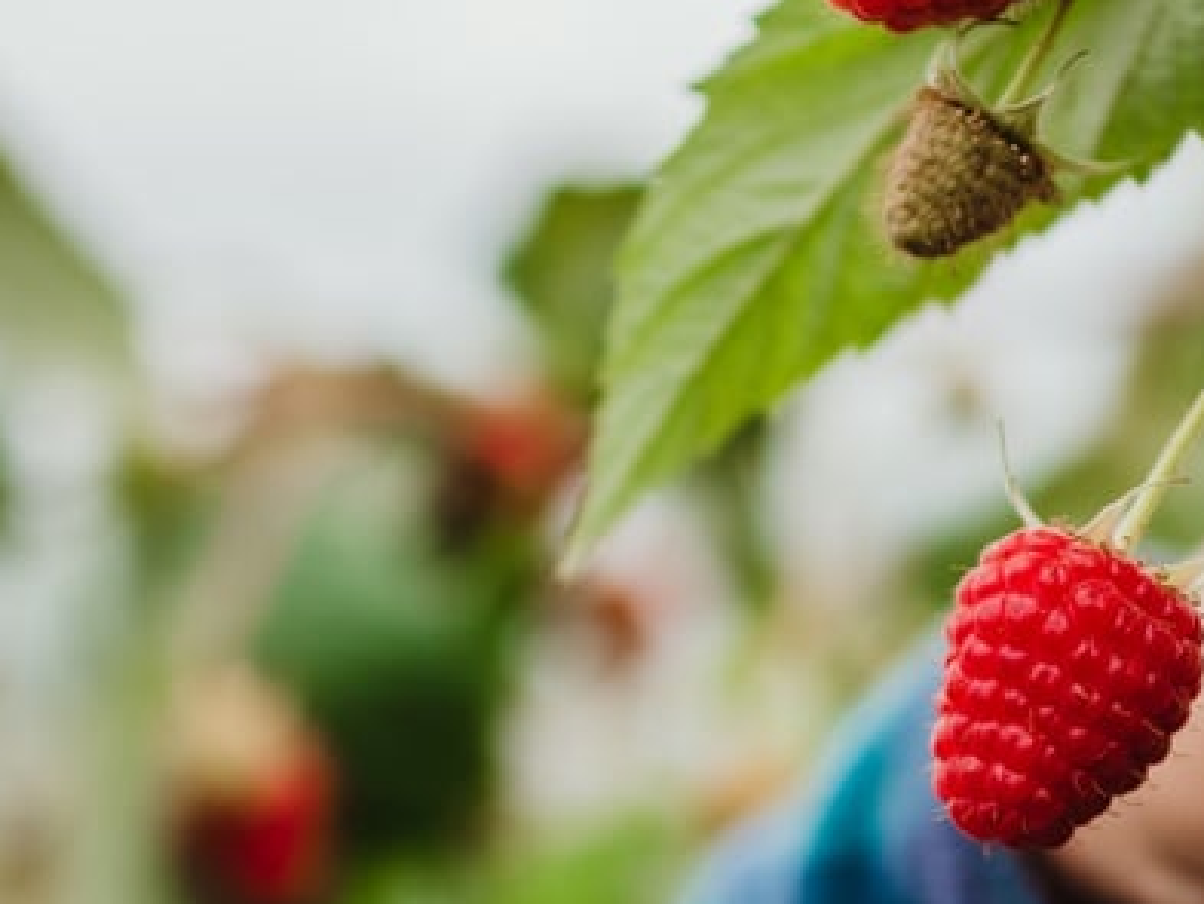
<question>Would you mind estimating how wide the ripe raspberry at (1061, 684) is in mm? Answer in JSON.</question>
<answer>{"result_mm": 17}</answer>
